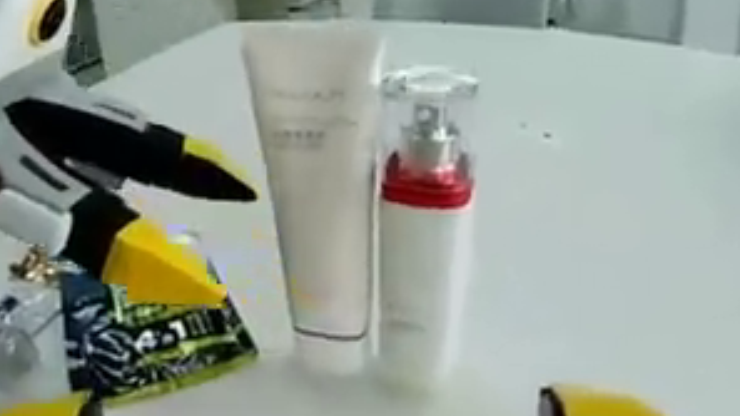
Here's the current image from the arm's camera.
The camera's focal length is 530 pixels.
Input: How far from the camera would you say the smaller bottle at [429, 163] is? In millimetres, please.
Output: 210
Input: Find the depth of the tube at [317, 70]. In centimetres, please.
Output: 21.0
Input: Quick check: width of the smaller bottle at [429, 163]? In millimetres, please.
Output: 39
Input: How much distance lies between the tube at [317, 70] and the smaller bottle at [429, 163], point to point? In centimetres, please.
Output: 5.9
